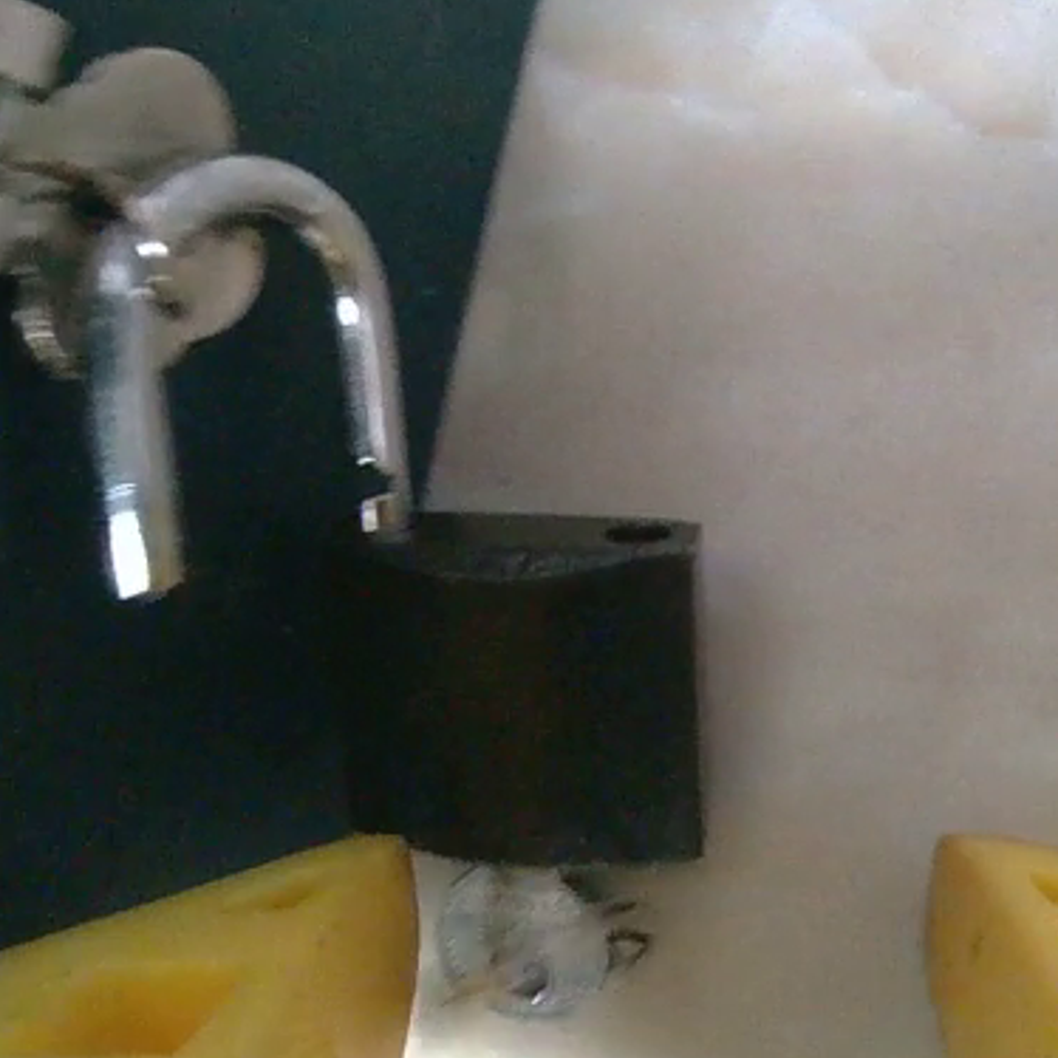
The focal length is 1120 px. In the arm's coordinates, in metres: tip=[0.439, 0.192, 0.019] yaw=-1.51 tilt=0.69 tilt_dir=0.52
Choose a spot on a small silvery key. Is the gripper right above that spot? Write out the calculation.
Small silvery key: at (530, 937)
Where the gripper would land: (708, 874)
Error right in the picture ≈ -0.014 m
Error up in the picture ≈ -0.005 m
Picture right, in the arm's axes = (cos(yaw), sin(yaw)) = (cos(-1.51), sin(-1.51)) = (0.061, -0.998)
Picture up, in the arm's axes = (-sin(yaw), cos(yaw)) = (0.998, 0.061)
Move = error right × picture right + error up × picture up = -0.014 × (0.061, -0.998) + (-0.005) × (0.998, 0.061) = (-0.006, 0.014) m
Goal = tip + move = (0.439, 0.192) + (-0.006, 0.014) = (0.433, 0.206) m
Length of the move = √((-0.006)² + 0.014²) = 0.015 m
Lined up (within 0.02 m)? 0.015 < 0.02, so yes
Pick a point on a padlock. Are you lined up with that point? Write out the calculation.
Padlock: at (524, 683)
Where the gripper would land: (708, 874)
Error right in the picture ≈ -0.009 m
Error up in the picture ≈ 0.018 m
Picture right, in the arm's axes = (cos(yaw), sin(yaw)) = (cos(-1.51), sin(-1.51)) = (0.061, -0.998)
Picture up, in the arm's axes = (-sin(yaw), cos(yaw)) = (0.998, 0.061)
Move = error right × picture right + error up × picture up = -0.009 × (0.061, -0.998) + 0.018 × (0.998, 0.061) = (0.017, 0.010) m
Goal = tip + move = (0.439, 0.192) + (0.017, 0.010) = (0.456, 0.202) m
Length of the move = √(0.017² + 0.010²) = 0.01972 m
Lined up (within 0.02 m)? 0.01972 < 0.02, so yes
